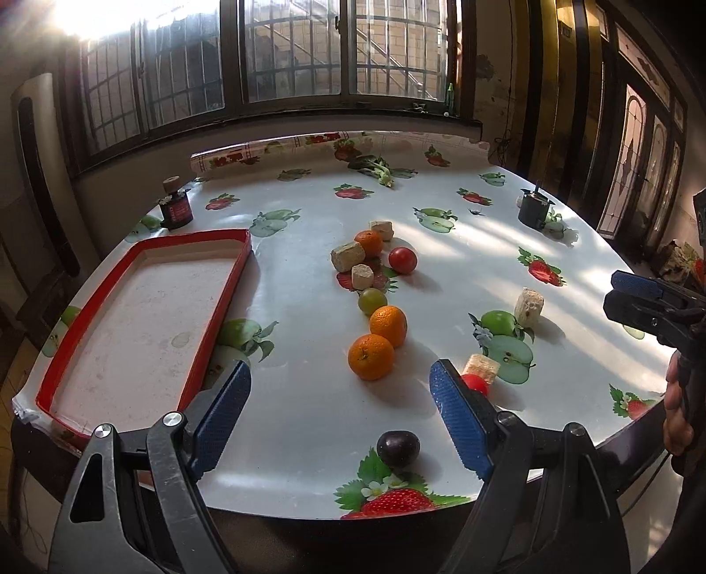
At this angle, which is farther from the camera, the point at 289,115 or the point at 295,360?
the point at 289,115

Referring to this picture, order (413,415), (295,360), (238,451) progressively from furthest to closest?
(295,360)
(413,415)
(238,451)

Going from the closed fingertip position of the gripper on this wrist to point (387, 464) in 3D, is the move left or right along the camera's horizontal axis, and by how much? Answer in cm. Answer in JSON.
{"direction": "right", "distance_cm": 3.1}

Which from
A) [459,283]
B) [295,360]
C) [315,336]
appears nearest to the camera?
[295,360]

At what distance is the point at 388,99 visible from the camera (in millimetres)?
1224

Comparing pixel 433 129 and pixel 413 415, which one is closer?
pixel 413 415

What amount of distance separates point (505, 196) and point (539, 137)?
103.1 cm

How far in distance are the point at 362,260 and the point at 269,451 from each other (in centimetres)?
22.7

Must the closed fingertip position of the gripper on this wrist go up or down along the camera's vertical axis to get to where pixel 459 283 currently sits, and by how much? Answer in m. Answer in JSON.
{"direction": "up", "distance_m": 0.043}

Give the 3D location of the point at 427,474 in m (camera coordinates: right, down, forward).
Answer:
(0.059, 0.124, 0.145)

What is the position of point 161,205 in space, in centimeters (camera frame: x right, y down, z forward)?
(-32.5, -15.5, 40.2)

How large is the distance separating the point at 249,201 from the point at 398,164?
41.3cm

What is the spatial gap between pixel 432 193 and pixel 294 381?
472 mm

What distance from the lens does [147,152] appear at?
3.958 ft

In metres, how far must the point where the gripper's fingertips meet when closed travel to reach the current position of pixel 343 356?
0.101

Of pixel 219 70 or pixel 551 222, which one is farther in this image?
pixel 219 70

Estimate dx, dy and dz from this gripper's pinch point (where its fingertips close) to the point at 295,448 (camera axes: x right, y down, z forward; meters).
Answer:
(-0.031, 0.077, 0.036)

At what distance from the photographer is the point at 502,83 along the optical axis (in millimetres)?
1009

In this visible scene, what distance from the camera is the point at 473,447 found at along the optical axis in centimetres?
6.7

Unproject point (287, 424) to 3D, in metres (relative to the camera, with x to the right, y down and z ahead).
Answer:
(-0.039, 0.100, 0.181)

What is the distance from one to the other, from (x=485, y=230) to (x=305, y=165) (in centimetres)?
48.5

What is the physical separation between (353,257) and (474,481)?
0.254 meters

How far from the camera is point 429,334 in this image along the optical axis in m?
0.245

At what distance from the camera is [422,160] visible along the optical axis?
0.692m

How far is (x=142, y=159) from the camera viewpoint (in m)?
1.225

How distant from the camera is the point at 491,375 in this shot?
0.600 feet

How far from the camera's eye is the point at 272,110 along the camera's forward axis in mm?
1261
